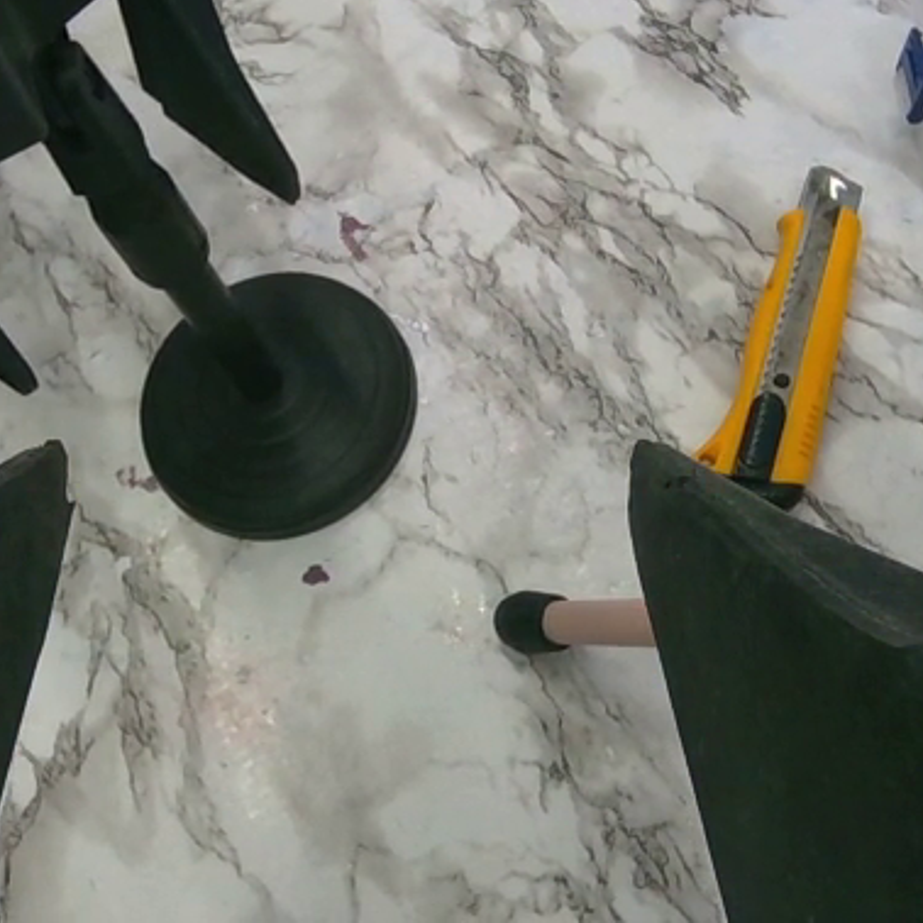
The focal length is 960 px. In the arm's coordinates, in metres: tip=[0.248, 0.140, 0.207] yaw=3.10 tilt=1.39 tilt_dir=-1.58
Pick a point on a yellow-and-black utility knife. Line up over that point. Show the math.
Yellow-and-black utility knife: at (767, 440)
Spot straight below the gripper: (474, 690)
Offset right in the image ≈ 0.103 m
Offset up in the image ≈ 0.070 m
Image right, in the arm's axes = (cos(yaw), sin(yaw)) = (cos(3.10), sin(3.10)) = (-0.999, 0.042)
Image up, in the arm's axes = (-sin(yaw), cos(yaw)) = (-0.042, -0.999)
Move = offset right · image right + offset up · image up = 0.103 · (-0.999, 0.042) + 0.070 · (-0.042, -0.999) = (-0.106, -0.066) m
Goal = tip + move = (0.248, 0.140) + (-0.106, -0.066) = (0.142, 0.074) m
Distance to move = √((-0.106)² + (-0.066)²) = 0.125 m
Lined up already (within 0.02 m)? 0.125 ≥ 0.02, so no
